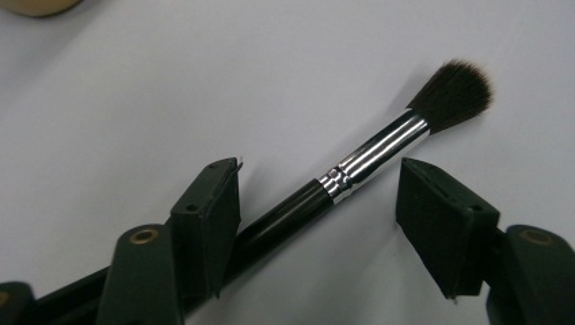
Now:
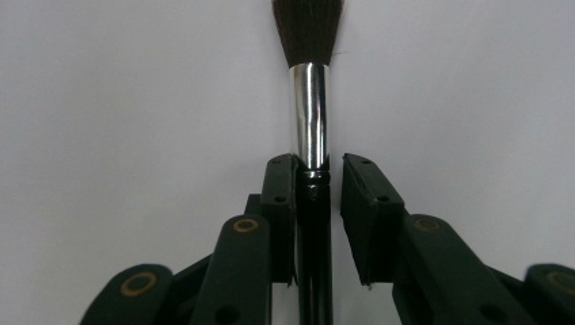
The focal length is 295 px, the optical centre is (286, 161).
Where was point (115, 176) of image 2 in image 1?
[161, 179]
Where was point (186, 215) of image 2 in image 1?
hidden
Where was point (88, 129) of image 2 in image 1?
[146, 136]
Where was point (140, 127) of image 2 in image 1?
[192, 137]
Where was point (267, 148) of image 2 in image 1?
[308, 163]
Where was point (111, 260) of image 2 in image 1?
hidden
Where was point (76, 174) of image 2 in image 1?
[125, 174]
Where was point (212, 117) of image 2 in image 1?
[259, 132]
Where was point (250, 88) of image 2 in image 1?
[295, 111]
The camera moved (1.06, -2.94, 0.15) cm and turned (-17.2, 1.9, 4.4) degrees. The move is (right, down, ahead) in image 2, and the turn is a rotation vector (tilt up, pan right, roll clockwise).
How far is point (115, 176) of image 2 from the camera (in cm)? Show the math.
In image 1: (161, 179)
Lens distortion: small
With the camera's turn undone = (161, 179) rotated by (17.2, -1.9, -4.4) degrees = (145, 99)
Shift in y = 99 − 176 = -77 px
Pixels from centre = 99 − 161 = -62 px
Depth = (focal length × move down − pixels from centre × move ahead) ÷ shift = (295 × (-2.94) − (-62) × 0.15) ÷ (-77) = (-867.3 − (-9.3)) ÷ (-77) = -858 ÷ (-77) = 11.1 cm
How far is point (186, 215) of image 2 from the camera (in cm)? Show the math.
In image 1: hidden, so can't triangulate
Depth by eye ≈ 11.0 cm
